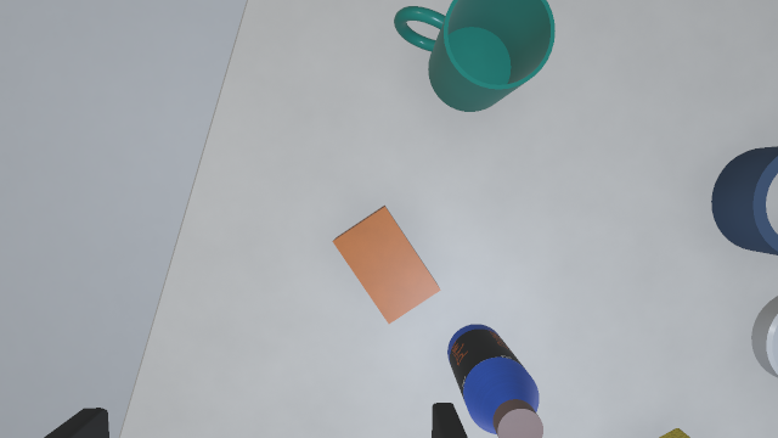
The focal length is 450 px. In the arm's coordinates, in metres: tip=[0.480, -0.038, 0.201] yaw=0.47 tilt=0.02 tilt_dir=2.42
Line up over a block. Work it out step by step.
Block: at (387, 264)
Going straight down, the gripper lands at: (345, 261)
Gap right in the picture ≈ 0.039 m
Gap up in the picture ≈ 0.002 m
Picture right, in the arm's axes = (cos(yaw), sin(yaw)) = (cos(0.47), sin(0.47)) = (0.892, 0.453)
Picture up, in the arm's axes = (-sin(yaw), cos(yaw)) = (-0.453, 0.892)
Move = gap right · picture right + gap up · picture up = 0.039 · (0.892, 0.453) + 0.002 · (-0.453, 0.892) = (0.034, 0.019) m
New position = tip + move = (0.480, -0.038) + (0.034, 0.019) = (0.514, -0.019) m
Length of the move = √(0.034² + 0.019²) = 0.039 m
Lined up already (within 0.02 m)? 0.039 ≥ 0.02, so no
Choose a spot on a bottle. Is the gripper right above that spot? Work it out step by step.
Bottle: at (494, 383)
Going straight down, the gripper lands at: (345, 261)
Gap right in the picture ≈ 0.114 m
Gap up in the picture ≈ -0.069 m
Picture right, in the arm's axes = (cos(yaw), sin(yaw)) = (cos(0.47), sin(0.47)) = (0.892, 0.453)
Picture up, in the arm's axes = (-sin(yaw), cos(yaw)) = (-0.453, 0.892)
Move = gap right · picture right + gap up · picture up = 0.114 · (0.892, 0.453) + (-0.069) · (-0.453, 0.892) = (0.133, -0.010) m
New position = tip + move = (0.480, -0.038) + (0.133, -0.010) = (0.613, -0.048) m
Length of the move = √(0.133² + (-0.010)²) = 0.133 m
Lined up (within 0.02 m)? 0.133 ≥ 0.02, so no
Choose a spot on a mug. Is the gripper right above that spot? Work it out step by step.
Mug: at (481, 48)
Going straight down, the gripper lands at: (345, 261)
Gap right in the picture ≈ 0.124 m
Gap up in the picture ≈ 0.195 m
Picture right, in the arm's axes = (cos(yaw), sin(yaw)) = (cos(0.47), sin(0.47)) = (0.892, 0.453)
Picture up, in the arm's axes = (-sin(yaw), cos(yaw)) = (-0.453, 0.892)
Move = gap right · picture right + gap up · picture up = 0.124 · (0.892, 0.453) + 0.195 · (-0.453, 0.892) = (0.022, 0.230) m
New position = tip + move = (0.480, -0.038) + (0.022, 0.230) = (0.502, 0.192) m
Length of the move = √(0.022² + 0.230²) = 0.231 m
Lined up (within 0.02 m)? 0.231 ≥ 0.02, so no
